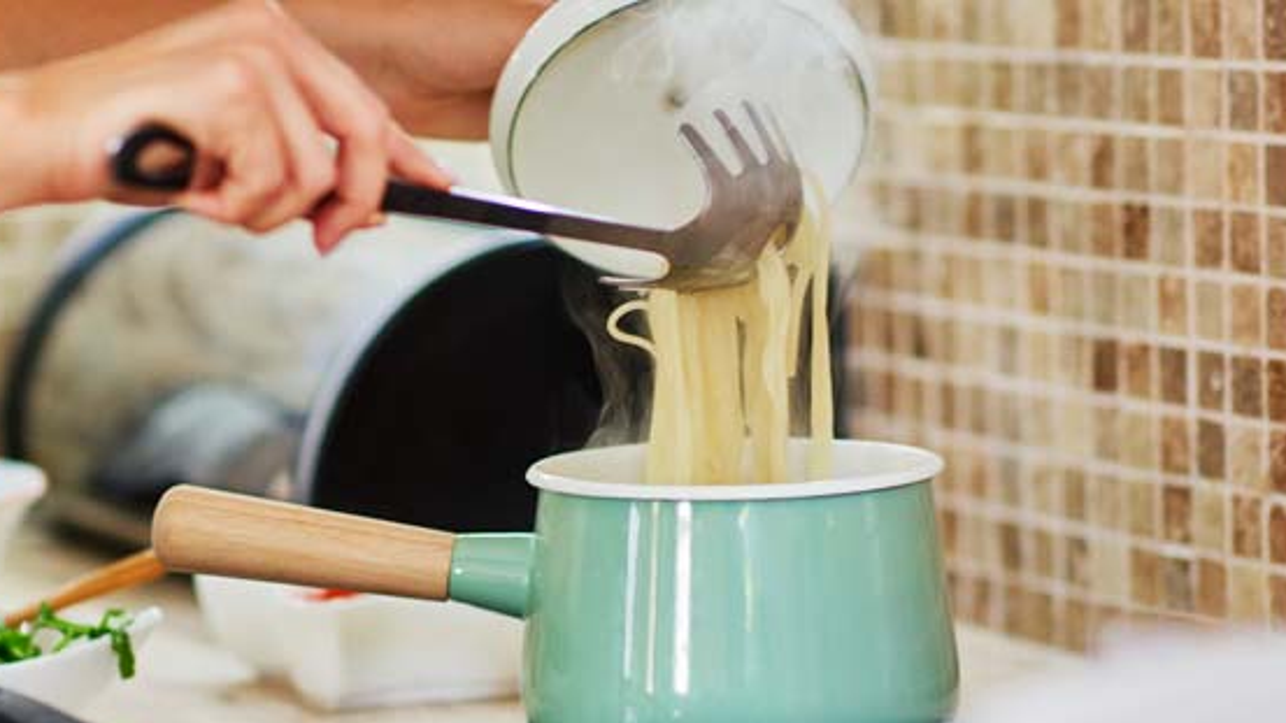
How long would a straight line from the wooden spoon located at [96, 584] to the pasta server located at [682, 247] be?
The distance is about 0.43 m.
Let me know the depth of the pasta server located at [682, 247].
The camera is 1.56 m from the pasta server located at [682, 247].
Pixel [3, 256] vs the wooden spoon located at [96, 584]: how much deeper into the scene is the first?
0.78 m farther.
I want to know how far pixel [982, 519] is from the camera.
Roughly 2.03 m.
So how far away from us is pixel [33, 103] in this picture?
I'd estimate 1.38 m.
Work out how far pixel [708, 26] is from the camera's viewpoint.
1.63 m from the camera.
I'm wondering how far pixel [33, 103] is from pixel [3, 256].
Approximately 1.30 m.
